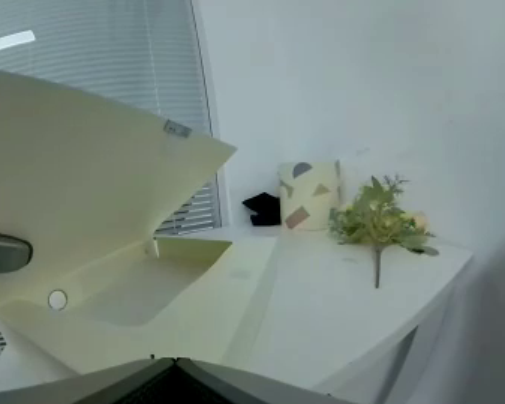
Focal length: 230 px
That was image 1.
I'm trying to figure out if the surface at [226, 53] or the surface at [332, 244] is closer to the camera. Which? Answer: Of the surface at [226, 53] and the surface at [332, 244], the camera is closer to the surface at [332, 244].
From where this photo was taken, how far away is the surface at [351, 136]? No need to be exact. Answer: The surface at [351, 136] lies at roughly 65 centimetres from the camera.
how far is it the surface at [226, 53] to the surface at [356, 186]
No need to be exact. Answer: The vector from the surface at [226, 53] to the surface at [356, 186] has a length of 57 centimetres.
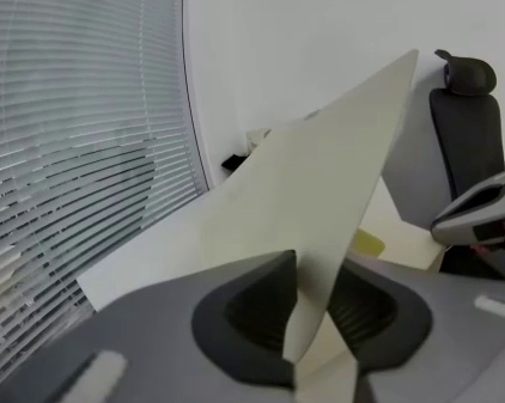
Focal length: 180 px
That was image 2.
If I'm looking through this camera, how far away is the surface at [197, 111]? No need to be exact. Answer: The surface at [197, 111] has a depth from the camera of 60 centimetres.
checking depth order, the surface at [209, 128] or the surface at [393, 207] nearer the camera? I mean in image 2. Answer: Comparing the surface at [209, 128] with the surface at [393, 207], the nearer to the camera is the surface at [393, 207].
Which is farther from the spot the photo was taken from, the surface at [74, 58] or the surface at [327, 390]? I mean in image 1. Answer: When the surface at [74, 58] and the surface at [327, 390] are compared by camera distance, the farther is the surface at [74, 58].
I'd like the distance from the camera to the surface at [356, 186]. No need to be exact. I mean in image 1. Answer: Along the camera's viewing axis, the surface at [356, 186] is 65 centimetres out.
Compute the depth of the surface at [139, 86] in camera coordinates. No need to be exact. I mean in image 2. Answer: The surface at [139, 86] lies at roughly 44 centimetres from the camera.
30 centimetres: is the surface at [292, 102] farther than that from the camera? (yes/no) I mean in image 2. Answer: yes
